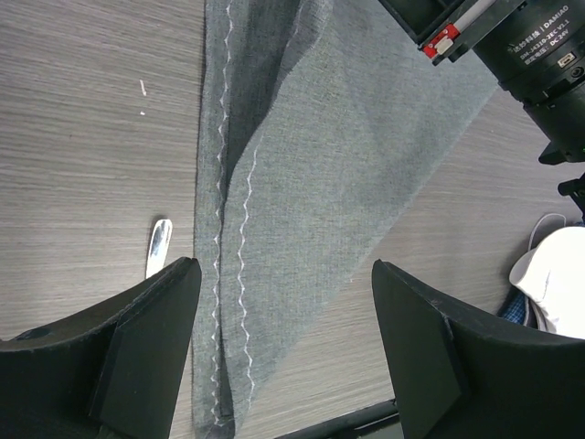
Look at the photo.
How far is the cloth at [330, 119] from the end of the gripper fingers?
The fingertips are 230 millimeters from the cloth at [330, 119].

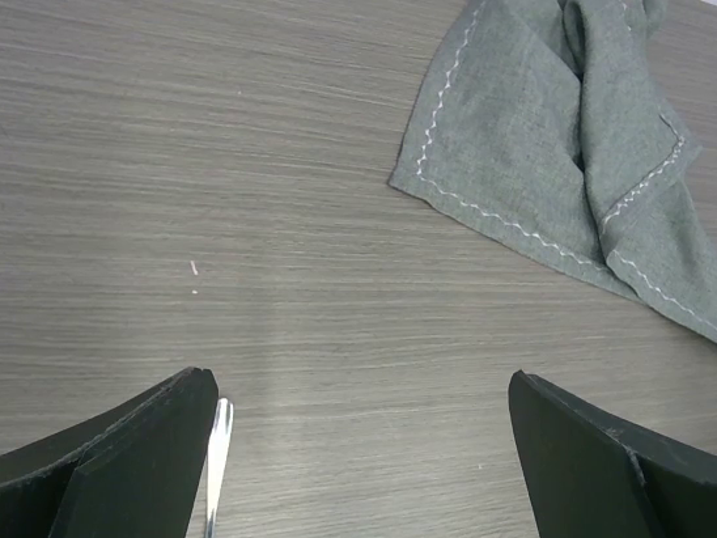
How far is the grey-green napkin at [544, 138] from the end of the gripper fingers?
The fingertips are 404 millimeters from the grey-green napkin at [544, 138].

